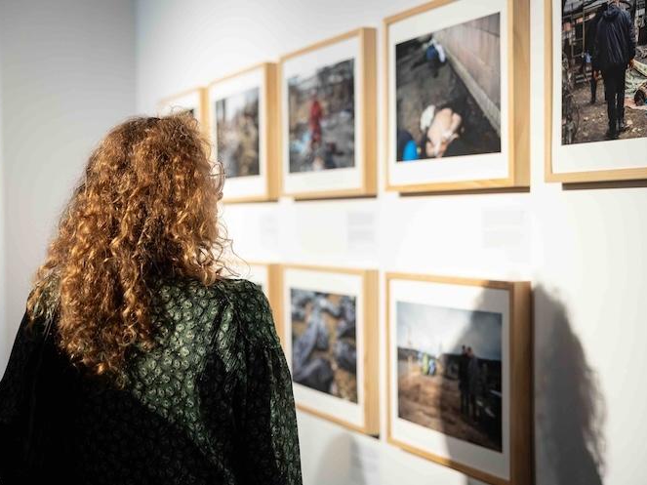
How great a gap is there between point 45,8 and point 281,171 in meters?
2.83

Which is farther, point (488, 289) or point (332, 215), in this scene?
point (332, 215)

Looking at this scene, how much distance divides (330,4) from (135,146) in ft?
5.22

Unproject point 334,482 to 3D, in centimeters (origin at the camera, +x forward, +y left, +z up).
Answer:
(340, -5, -108)

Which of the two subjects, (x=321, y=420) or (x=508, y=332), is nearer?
(x=508, y=332)

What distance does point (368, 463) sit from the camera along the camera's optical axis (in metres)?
3.16

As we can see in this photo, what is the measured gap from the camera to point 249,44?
161 inches

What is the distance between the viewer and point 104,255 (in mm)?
2032

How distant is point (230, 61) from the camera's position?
14.1 ft

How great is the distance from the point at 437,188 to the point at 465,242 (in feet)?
0.69

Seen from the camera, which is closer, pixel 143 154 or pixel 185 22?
pixel 143 154

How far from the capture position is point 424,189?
2683 millimetres

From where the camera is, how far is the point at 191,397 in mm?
1976

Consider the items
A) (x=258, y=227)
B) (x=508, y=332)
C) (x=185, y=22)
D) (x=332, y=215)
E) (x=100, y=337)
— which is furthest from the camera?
(x=185, y=22)

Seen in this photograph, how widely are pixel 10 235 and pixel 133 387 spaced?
12.3 ft

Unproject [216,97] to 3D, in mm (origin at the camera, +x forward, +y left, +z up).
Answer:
(4338, 619, 838)

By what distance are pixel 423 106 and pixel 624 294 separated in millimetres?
1023

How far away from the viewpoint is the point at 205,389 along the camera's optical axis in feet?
6.53

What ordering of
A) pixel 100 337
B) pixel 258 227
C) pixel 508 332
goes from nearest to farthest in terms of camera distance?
pixel 100 337, pixel 508 332, pixel 258 227

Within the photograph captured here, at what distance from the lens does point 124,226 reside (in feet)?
6.65

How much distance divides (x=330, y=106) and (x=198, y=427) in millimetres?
1715

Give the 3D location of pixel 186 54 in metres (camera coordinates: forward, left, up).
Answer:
(4.83, 0.88, 1.21)

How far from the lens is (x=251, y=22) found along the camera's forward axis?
4062 millimetres
